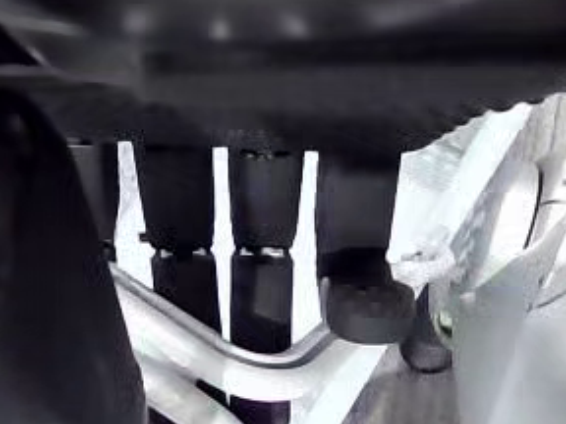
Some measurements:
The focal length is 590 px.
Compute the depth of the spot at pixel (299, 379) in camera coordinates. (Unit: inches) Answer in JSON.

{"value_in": 4.6}

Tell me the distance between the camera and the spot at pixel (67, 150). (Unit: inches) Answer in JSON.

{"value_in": 2.4}

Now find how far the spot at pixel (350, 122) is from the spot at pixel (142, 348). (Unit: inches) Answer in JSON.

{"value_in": 2.5}

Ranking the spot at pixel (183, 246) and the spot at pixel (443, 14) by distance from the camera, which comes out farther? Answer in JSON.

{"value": "spot at pixel (183, 246)"}

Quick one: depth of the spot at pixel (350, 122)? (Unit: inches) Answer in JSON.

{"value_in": 3.0}

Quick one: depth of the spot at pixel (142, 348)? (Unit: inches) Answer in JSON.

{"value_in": 4.4}

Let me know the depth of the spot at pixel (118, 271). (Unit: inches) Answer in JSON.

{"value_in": 4.4}

